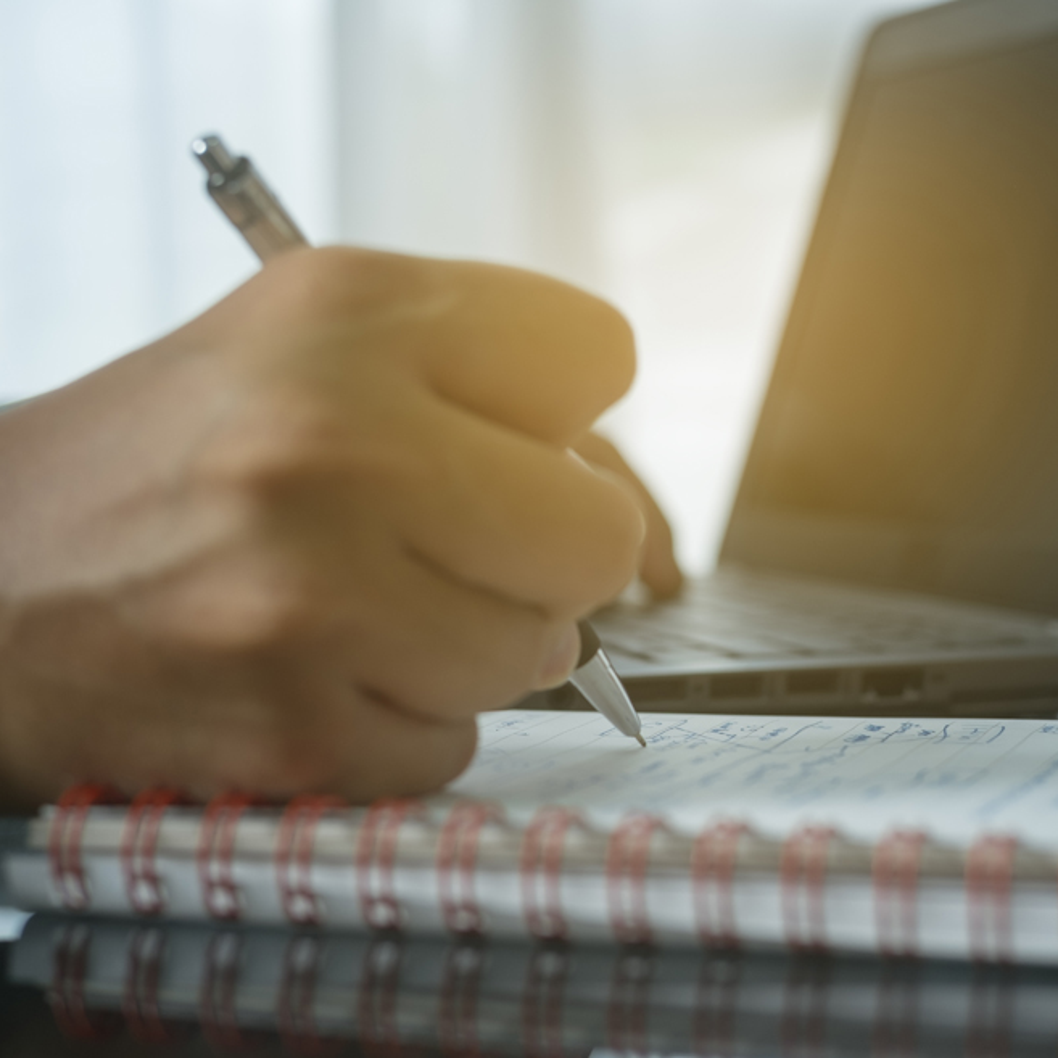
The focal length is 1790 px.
Input: longest dimension the pen located at [285, 237]
Measure in inches. Round it. Write numbers in words.
Output: six inches
Input: Range to the pen located at [285, 237]? Measure in inches. Round it. Write numbers in words.
Output: fifteen inches
